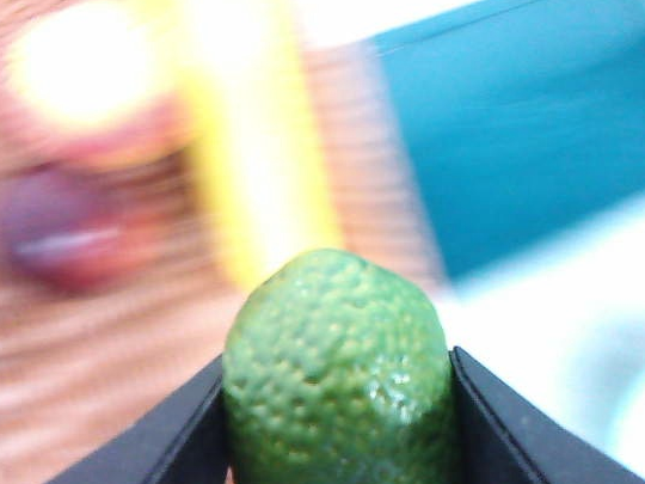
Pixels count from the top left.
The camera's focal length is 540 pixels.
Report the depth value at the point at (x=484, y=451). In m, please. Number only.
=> 0.093
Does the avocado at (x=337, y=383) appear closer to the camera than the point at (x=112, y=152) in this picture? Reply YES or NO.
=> YES.
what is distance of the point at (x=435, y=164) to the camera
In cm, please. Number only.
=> 32.3
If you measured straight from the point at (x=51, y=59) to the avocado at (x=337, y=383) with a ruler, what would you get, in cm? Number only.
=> 21.7
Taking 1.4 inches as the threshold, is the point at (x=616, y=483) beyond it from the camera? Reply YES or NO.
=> YES.
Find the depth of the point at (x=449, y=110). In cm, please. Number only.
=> 33.0
